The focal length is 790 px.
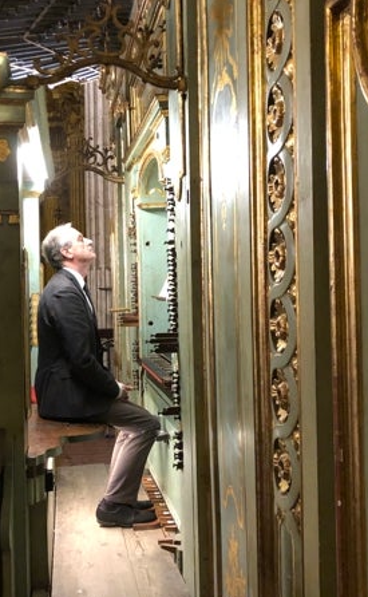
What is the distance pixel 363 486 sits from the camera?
1.58 metres

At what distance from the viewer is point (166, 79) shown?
3.45 m

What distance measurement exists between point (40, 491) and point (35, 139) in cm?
214

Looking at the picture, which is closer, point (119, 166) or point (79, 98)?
point (119, 166)

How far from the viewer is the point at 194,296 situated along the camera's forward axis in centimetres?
343

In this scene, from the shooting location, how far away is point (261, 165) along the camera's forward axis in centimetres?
226

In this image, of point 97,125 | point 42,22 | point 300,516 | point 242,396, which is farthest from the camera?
point 97,125

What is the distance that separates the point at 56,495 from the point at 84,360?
5.22ft

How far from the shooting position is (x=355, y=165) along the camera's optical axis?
1.58m

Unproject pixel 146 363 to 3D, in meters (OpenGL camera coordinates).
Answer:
(-0.28, -0.48, -5.84)

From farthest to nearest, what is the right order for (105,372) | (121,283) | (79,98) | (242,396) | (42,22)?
(79,98) → (121,283) → (42,22) → (105,372) → (242,396)

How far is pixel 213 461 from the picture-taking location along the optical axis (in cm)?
323

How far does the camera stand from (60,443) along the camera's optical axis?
3919mm

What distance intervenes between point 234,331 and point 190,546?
1.35m

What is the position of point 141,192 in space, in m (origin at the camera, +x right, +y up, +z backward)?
(-0.34, 0.84, -6.26)

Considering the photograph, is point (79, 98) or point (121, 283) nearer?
point (121, 283)

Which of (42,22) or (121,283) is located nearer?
(42,22)

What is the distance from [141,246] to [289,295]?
4.35m

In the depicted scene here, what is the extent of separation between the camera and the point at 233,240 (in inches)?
106

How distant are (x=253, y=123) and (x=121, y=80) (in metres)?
5.78

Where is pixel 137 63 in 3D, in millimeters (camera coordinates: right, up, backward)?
(-206, 1032, -3503)

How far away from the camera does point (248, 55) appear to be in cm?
233

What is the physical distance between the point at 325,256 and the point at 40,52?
6565mm
